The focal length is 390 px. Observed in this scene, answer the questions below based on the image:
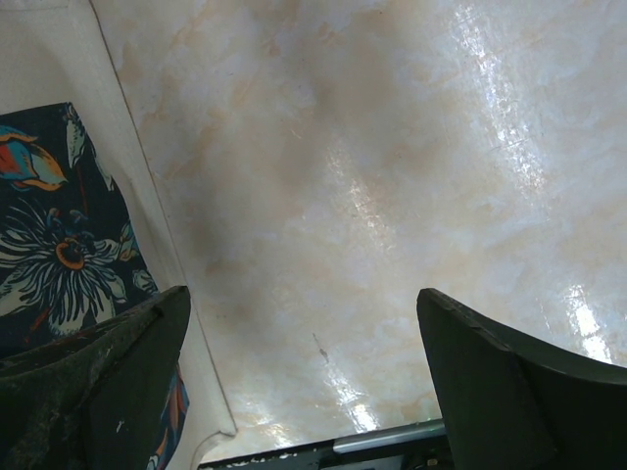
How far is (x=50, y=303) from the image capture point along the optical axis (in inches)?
6.36

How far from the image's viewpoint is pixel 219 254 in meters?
0.255

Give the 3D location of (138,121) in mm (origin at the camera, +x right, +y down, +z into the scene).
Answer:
(-103, -68, 224)

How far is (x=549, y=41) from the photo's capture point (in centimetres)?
16.8

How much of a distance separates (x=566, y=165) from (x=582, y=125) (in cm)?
2.0

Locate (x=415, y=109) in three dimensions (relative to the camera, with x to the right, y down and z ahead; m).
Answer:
(0.051, -0.065, 0.191)

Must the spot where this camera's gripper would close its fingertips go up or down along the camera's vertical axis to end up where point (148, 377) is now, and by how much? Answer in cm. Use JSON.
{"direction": "down", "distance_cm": 2.0}

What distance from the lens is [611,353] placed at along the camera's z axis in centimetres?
23.0

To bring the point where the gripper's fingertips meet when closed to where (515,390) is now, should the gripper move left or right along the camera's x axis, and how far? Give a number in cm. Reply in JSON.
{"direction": "right", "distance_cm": 4.6}

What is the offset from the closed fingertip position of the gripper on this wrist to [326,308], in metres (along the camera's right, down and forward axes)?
(0.013, 0.027, 0.109)

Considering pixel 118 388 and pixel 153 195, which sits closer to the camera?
pixel 118 388

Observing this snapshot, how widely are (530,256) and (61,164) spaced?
0.818 ft

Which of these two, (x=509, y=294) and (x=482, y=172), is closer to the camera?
(x=482, y=172)

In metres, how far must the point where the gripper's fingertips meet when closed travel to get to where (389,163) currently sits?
0.094

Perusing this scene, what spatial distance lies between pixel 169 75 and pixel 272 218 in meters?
0.098

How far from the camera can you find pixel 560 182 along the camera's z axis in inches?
7.58

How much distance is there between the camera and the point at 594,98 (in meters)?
0.174

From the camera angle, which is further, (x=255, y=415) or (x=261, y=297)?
(x=255, y=415)

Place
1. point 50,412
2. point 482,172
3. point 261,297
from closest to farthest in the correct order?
point 50,412 < point 482,172 < point 261,297

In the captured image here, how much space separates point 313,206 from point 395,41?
9.5cm

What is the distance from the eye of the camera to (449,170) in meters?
0.202

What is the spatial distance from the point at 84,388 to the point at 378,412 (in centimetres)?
25.6

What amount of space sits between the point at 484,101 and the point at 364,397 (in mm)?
217

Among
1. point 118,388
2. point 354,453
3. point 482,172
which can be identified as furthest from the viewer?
point 354,453

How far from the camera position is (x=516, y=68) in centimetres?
17.4

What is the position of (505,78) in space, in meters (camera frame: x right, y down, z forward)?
(0.089, -0.074, 0.177)

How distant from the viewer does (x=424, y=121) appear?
0.193m
